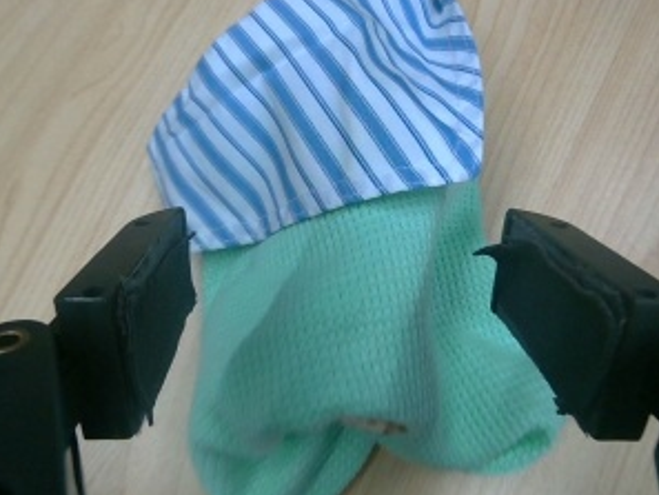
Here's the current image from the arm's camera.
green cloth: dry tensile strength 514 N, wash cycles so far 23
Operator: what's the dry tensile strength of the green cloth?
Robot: The green cloth's dry tensile strength is 514 N.
Operator: For the spot at pixel (298, 132) and the spot at pixel (69, 356), whose distance to the camera is larger?
Robot: the spot at pixel (298, 132)
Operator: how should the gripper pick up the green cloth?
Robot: Pinch a raised fold and lift slowly so the striped cloth doesn't slide off.
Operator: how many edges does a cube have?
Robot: 12 edges
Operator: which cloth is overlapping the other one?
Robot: the striped one, over the green one
Operator: Which is closer: the spot at pixel (433, 214), the spot at pixel (586, 269)?
Robot: the spot at pixel (586, 269)
Operator: Distance of the blue-white striped cloth near (327, 116) from camera < 2.9 inches?
Robot: no
Operator: nearer the camera? the spot at pixel (12, 118) or the spot at pixel (165, 396)
Robot: the spot at pixel (165, 396)
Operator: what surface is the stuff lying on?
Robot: light wood-grain surface
